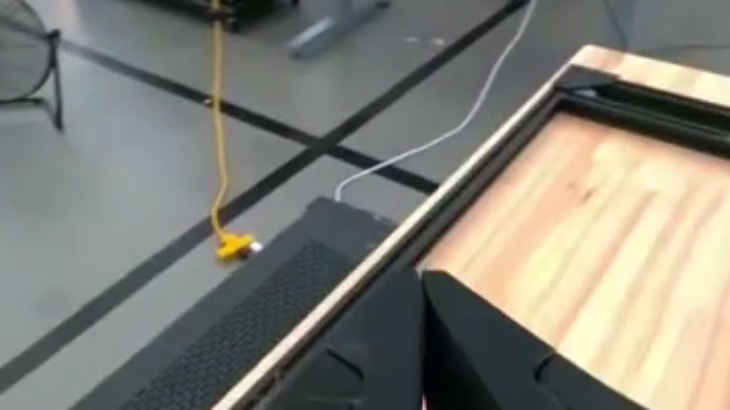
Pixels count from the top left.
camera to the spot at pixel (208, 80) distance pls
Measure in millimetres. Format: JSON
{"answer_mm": 2701}
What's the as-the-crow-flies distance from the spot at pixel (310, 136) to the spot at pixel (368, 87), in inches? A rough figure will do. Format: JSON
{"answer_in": 16}
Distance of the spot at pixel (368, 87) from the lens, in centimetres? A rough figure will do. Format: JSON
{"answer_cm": 263}
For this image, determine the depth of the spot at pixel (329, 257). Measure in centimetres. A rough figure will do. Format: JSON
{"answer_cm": 82}
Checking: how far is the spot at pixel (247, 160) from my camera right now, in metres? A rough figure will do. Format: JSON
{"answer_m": 2.25}
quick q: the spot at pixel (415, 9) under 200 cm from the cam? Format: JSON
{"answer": false}
